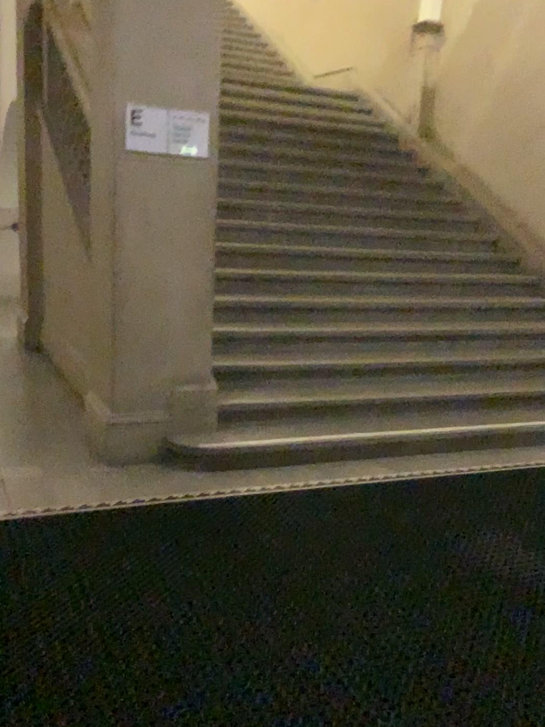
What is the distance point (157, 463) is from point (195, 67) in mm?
2054

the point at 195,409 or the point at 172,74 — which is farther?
the point at 195,409

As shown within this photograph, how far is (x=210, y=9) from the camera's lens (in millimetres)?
4146

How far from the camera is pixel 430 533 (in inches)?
144

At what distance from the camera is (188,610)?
9.44 feet

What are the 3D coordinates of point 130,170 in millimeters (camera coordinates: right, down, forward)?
(-725, -980, 4238)

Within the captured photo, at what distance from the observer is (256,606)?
2928 millimetres

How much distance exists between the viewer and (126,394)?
14.5 ft

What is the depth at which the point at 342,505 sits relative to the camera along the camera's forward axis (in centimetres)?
397

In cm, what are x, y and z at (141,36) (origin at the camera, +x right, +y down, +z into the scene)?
(-63, -159, 405)

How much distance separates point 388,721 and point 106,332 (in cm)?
276

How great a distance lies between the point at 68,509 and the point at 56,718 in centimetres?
160

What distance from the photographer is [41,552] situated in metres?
3.28

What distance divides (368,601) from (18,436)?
260 cm

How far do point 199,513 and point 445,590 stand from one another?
4.08 ft

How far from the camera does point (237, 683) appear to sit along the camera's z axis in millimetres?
2424

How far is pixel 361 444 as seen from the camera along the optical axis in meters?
4.82

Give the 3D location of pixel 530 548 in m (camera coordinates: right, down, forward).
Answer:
(1.14, 0.81, 3.52)

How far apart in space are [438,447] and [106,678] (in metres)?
2.90
